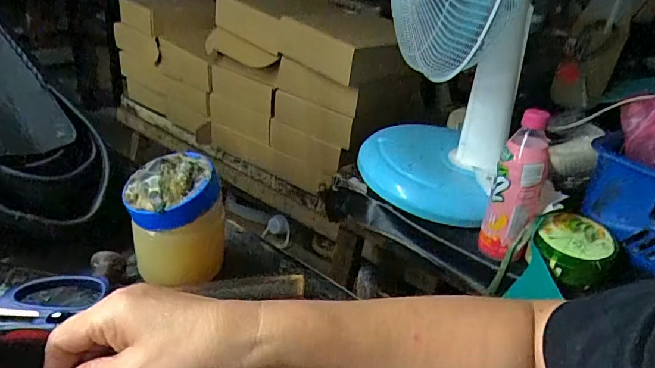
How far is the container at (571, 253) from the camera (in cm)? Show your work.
Endpoints: (534, 244), (619, 245)
Actual span ≈ 11.4 cm
Span in pixels = sqrt((619 - 534)^2 + (245 - 244)^2) = 85 px
Focal length ≈ 460 px
Depth = focal length * actual span / span in pixels = 460 * 11.4 / 85 = 61.7 cm
